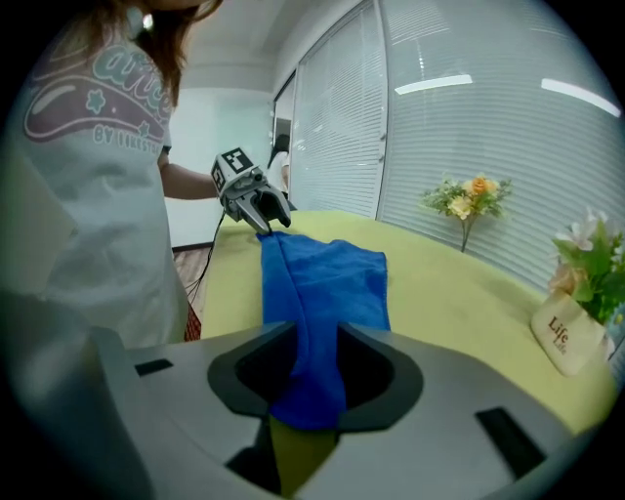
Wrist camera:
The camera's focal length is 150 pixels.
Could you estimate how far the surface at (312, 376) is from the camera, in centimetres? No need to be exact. 9 centimetres, roughly.
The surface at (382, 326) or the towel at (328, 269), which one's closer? The surface at (382, 326), I think.
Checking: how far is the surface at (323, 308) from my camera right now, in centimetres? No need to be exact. The depth is 14 centimetres.
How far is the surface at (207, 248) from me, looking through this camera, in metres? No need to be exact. The camera is 1.90 metres from the surface at (207, 248).
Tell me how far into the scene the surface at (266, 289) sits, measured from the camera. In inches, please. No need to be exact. I'd estimate 6 inches.
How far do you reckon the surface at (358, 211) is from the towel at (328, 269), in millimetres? Roughly 589 millimetres.
